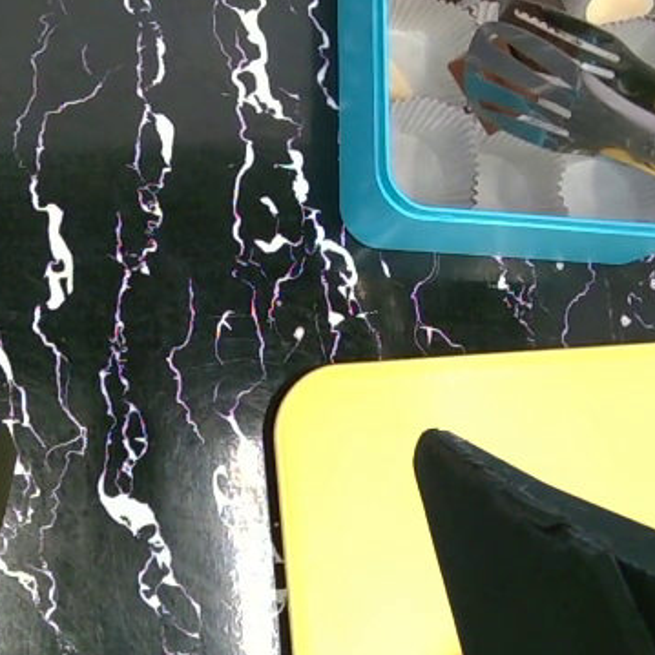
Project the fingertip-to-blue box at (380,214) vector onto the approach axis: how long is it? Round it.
0.19 meters.
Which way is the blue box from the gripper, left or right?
Right.
